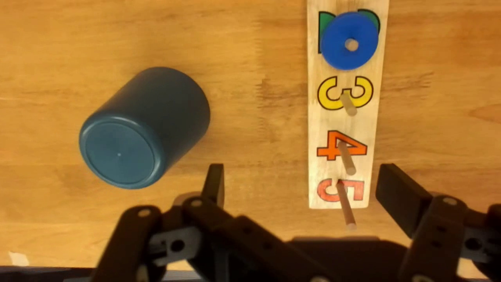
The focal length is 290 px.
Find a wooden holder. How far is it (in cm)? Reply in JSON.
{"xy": [332, 120], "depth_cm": 23.8}
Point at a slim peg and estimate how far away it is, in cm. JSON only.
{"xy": [346, 158], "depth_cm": 24.3}
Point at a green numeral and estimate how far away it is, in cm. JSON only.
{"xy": [324, 21], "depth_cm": 20.6}
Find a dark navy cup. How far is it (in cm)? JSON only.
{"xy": [156, 109], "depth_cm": 18.8}
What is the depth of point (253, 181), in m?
0.28
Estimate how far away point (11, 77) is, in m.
0.25
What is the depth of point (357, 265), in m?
0.08
